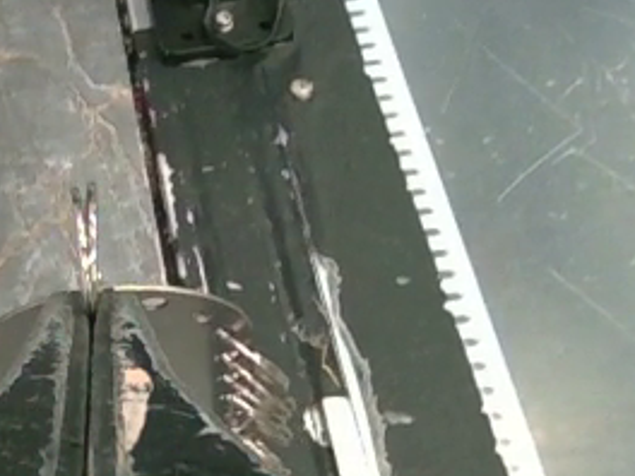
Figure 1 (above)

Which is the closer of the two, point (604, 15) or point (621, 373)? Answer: point (621, 373)
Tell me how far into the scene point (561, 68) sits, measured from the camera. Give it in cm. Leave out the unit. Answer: 54.5
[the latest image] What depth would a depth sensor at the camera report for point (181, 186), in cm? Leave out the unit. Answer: 48.7
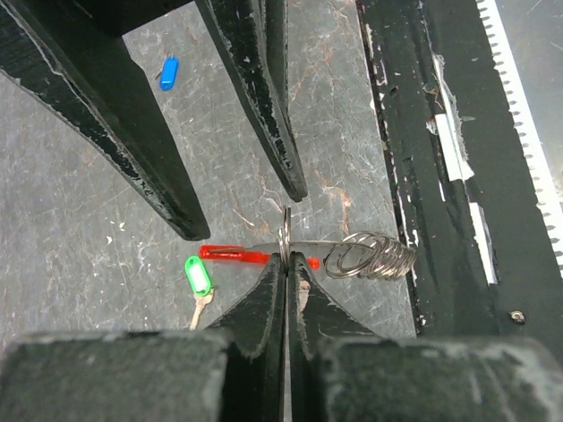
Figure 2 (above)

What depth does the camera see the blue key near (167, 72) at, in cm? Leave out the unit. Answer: 52.4
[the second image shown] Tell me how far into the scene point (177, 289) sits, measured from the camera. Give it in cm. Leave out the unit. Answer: 43.4
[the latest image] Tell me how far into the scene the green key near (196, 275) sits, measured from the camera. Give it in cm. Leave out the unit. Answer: 42.6
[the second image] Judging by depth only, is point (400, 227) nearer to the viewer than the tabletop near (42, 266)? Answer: Yes.
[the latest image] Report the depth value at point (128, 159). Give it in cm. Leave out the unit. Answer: 10.1
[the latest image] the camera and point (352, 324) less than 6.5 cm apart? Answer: No.
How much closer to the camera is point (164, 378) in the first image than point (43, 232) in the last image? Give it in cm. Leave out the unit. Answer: 43.5
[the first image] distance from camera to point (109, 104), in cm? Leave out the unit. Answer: 50.6
